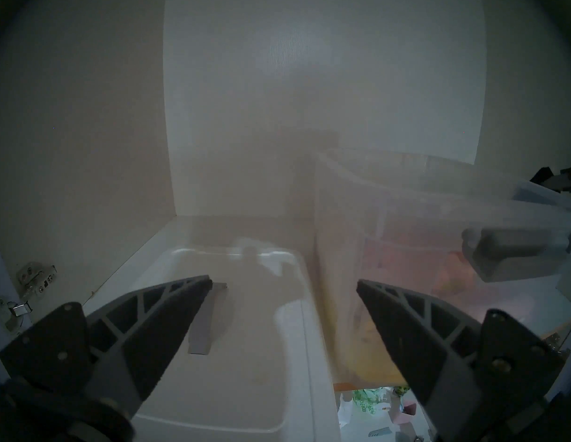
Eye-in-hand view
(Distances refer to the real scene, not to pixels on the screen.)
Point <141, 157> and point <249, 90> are 32 centimeters apart.
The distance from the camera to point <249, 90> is 57 centimeters.
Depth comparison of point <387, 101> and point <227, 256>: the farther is point <387, 101>.
